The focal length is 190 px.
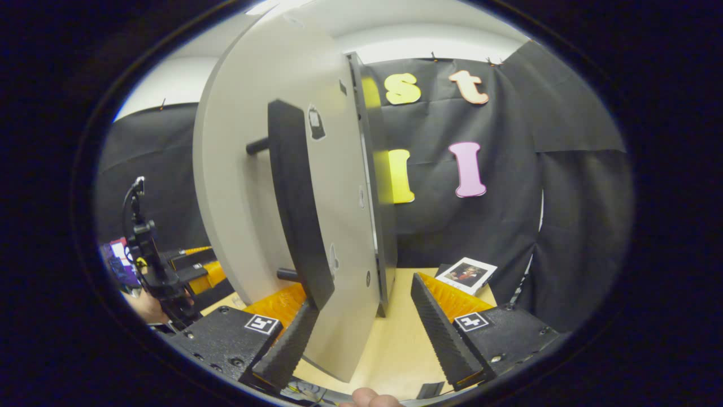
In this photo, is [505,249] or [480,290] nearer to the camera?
[480,290]

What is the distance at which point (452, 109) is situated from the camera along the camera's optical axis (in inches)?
25.84

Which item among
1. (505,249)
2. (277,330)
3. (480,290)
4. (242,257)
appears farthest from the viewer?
(505,249)

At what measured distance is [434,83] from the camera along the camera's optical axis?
65.0 cm

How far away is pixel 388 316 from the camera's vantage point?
50.6 centimetres

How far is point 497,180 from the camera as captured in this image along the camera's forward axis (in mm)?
644

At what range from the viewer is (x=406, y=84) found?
27.61 inches

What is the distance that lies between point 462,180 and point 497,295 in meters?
0.80

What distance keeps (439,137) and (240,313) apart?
88.1cm

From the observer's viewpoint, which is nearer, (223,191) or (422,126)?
(223,191)

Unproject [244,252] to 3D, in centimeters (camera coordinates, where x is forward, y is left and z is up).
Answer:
(9.1, 7.3, -3.1)

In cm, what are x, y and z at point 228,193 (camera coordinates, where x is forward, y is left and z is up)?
(8.2, 7.7, 1.0)

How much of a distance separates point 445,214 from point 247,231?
0.80 metres

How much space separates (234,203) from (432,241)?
84.4cm

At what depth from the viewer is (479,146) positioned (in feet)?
2.12

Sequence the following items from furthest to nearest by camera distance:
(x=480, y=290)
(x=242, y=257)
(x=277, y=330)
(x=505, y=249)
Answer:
1. (x=505, y=249)
2. (x=480, y=290)
3. (x=242, y=257)
4. (x=277, y=330)

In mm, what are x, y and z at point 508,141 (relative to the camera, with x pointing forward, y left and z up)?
(579, -678, 356)

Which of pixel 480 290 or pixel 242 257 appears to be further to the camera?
pixel 480 290

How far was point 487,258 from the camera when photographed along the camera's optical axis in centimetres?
71.6

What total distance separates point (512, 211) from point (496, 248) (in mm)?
219

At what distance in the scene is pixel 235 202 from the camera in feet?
0.29

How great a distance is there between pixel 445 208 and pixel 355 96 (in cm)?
64.3

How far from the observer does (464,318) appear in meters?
0.07
